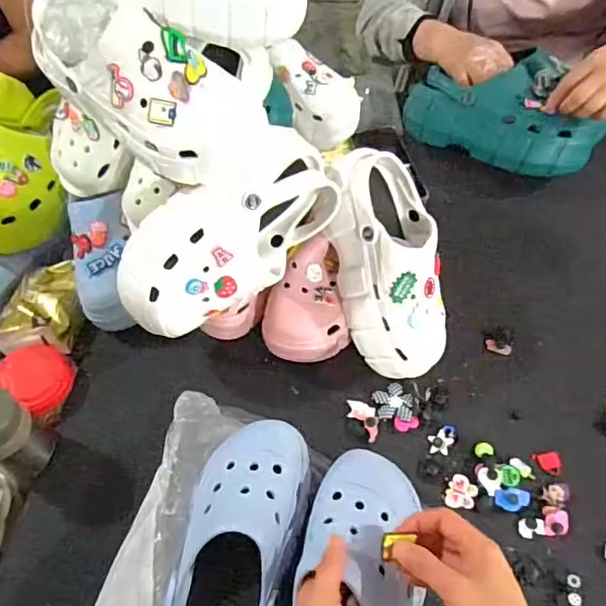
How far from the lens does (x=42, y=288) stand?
2.231 ft

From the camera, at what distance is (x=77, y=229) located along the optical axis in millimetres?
649

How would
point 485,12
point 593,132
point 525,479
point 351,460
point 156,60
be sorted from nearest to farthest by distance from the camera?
point 156,60, point 351,460, point 525,479, point 593,132, point 485,12

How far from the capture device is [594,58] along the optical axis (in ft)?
2.27

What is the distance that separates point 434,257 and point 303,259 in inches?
5.97

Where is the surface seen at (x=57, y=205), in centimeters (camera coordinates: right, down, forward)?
(-33.4, -13.2, 71.0)

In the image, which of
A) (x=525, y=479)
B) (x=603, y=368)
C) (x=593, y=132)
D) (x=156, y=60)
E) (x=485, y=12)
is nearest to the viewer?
(x=156, y=60)

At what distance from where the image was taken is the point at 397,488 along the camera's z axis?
50.1cm

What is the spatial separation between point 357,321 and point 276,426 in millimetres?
152

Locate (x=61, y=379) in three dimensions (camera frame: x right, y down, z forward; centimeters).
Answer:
(-29.1, 9.2, 62.1)

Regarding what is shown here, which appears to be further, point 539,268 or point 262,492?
point 539,268

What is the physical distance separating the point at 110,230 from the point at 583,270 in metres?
0.62

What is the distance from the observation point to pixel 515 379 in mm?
648

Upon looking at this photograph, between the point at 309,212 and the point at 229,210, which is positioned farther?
the point at 309,212

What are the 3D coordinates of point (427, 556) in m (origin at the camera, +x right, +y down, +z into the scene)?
(0.094, 0.193, 0.396)

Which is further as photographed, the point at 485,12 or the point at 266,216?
the point at 485,12

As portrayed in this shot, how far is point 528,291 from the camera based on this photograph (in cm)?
72.2

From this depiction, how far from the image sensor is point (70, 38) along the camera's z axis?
473 millimetres

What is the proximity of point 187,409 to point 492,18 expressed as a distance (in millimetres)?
821

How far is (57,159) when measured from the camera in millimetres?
653

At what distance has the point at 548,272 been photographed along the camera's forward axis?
734mm

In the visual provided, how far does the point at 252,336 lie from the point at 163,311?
6.02 inches

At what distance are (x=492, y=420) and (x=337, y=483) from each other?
224 mm
